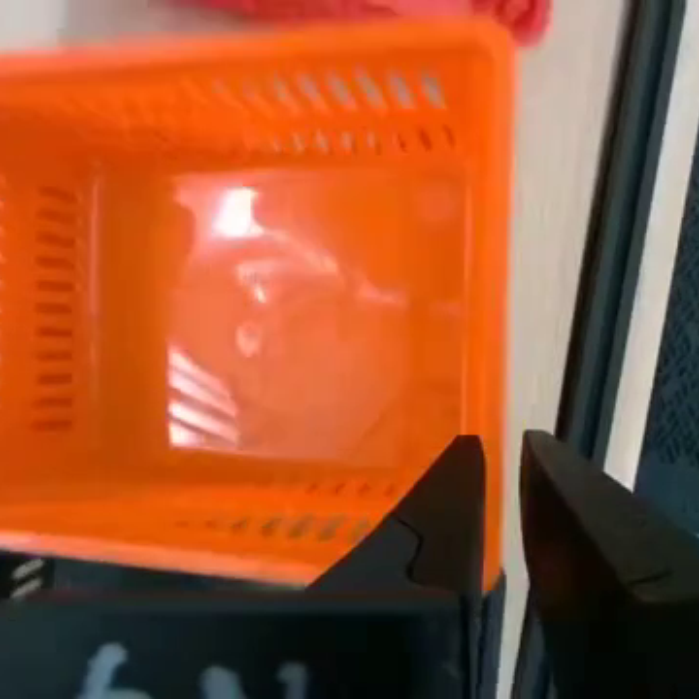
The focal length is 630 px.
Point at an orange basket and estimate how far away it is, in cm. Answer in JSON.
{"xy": [185, 224], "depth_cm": 21.5}
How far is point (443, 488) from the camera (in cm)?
8.1
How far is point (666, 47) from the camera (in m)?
0.280
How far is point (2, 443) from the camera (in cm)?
18.2
